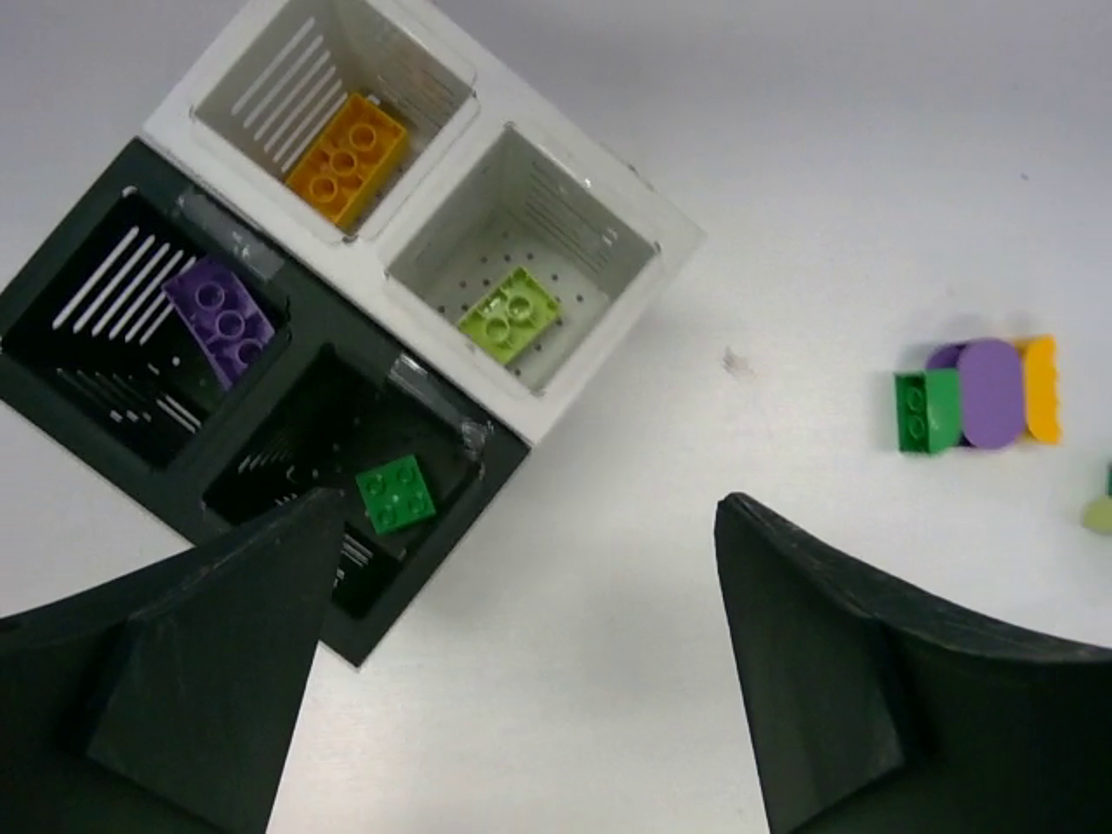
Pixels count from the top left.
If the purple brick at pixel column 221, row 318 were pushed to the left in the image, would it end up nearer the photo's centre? no
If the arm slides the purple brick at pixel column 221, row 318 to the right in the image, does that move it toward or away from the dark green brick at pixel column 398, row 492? toward
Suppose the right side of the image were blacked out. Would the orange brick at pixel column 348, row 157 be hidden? no
